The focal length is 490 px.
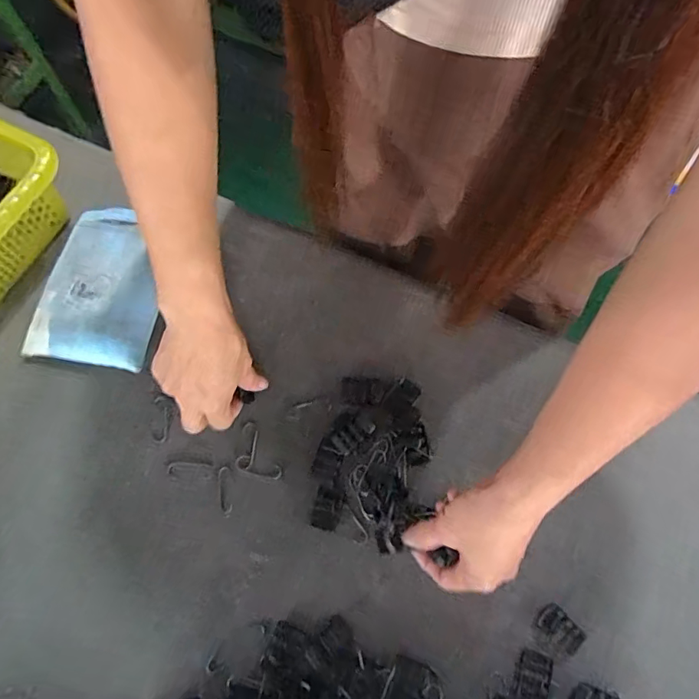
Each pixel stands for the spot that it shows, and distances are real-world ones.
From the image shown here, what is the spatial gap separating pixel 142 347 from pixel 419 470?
0.915ft

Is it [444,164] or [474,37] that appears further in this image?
[444,164]

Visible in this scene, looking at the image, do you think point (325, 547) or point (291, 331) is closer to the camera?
point (325, 547)

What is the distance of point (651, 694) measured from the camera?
1.264 ft

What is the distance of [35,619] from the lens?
40.9 cm

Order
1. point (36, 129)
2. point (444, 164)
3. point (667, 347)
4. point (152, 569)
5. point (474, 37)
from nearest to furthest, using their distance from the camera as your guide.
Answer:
point (667, 347), point (474, 37), point (444, 164), point (152, 569), point (36, 129)

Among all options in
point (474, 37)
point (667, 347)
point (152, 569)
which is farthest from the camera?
point (152, 569)

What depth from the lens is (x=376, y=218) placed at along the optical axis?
0.477 m

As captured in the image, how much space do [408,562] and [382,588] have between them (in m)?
0.030

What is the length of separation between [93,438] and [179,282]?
8.01 inches

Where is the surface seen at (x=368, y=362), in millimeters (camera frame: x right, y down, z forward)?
(18, 12, 470)

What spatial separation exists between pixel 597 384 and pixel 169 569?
1.201ft

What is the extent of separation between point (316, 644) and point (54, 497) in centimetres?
26.2

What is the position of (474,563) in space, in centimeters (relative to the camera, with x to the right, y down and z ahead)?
(8.6, 14.8, 33.8)

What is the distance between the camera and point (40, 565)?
16.58 inches

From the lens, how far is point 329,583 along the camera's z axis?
0.409m

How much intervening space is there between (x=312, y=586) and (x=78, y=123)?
4.184 ft

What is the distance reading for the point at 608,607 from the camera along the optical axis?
0.406 m

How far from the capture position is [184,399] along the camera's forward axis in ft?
1.287

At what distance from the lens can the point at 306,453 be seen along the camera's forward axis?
44.0cm

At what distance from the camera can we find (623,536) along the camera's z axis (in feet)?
1.402

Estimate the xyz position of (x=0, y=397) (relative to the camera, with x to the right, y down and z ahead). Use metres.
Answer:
(-0.325, 0.045, 0.456)
